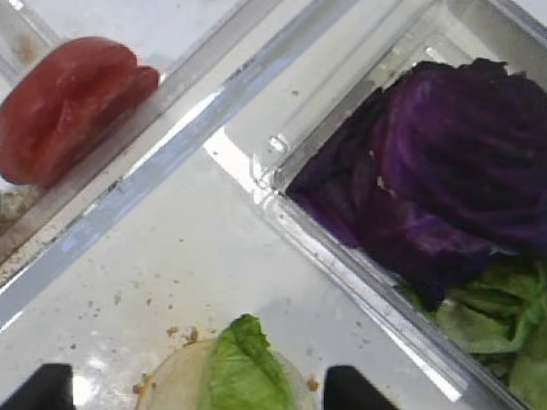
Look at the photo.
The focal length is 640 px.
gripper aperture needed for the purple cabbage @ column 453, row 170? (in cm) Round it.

Just about 11 cm.

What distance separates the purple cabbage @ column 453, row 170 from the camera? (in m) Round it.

0.29 m, roughly.

